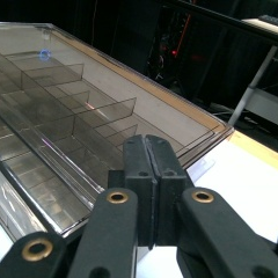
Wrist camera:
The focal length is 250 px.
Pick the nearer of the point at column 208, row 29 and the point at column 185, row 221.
The point at column 185, row 221.
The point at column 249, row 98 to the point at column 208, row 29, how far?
0.57 m.
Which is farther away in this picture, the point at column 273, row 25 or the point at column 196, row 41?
The point at column 196, row 41.
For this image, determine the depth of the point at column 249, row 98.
1.59 m.
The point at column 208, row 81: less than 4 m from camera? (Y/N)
Y.
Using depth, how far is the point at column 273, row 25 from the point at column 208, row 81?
0.84 m.
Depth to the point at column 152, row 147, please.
0.10 m.
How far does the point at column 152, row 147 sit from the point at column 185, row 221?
0.04 m.
